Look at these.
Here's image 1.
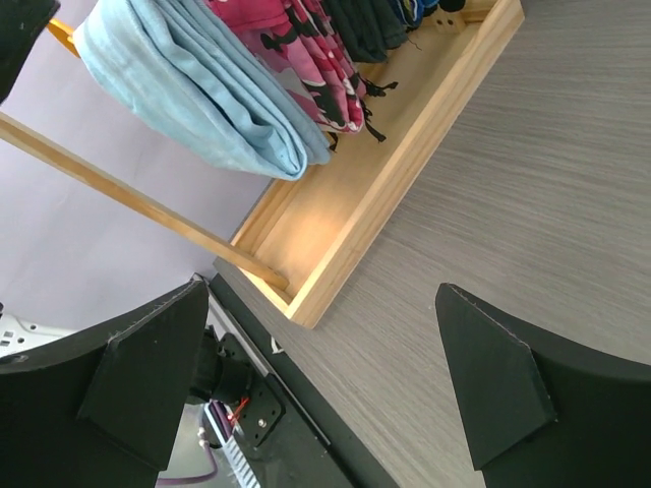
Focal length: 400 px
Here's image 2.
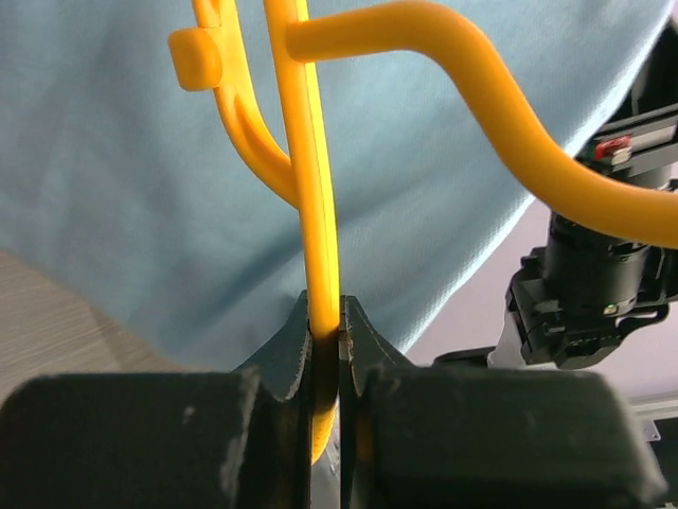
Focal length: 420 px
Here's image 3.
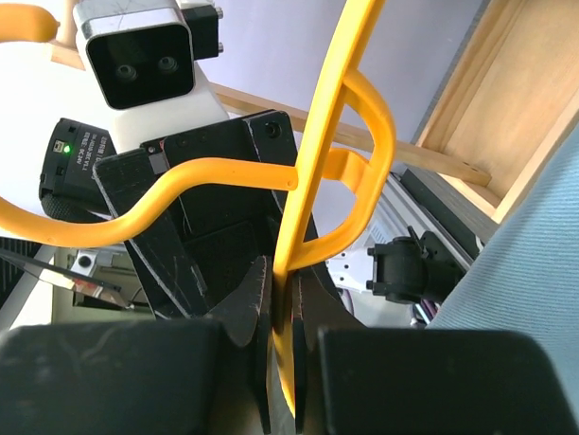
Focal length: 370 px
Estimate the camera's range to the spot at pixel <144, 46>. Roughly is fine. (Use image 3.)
Roughly 15 centimetres
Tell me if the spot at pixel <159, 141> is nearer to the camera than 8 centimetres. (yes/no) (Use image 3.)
No
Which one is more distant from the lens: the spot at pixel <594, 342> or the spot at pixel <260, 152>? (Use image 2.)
The spot at pixel <594, 342>
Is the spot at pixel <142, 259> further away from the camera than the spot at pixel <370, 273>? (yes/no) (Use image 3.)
No
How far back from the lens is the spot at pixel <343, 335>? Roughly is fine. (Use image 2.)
Roughly 11 centimetres
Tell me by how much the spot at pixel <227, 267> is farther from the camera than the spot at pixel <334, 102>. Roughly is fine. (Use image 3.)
Roughly 9 centimetres
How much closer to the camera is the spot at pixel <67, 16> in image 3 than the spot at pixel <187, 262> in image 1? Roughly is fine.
47 centimetres
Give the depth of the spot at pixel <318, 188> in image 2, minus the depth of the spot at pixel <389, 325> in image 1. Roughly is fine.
-41 centimetres
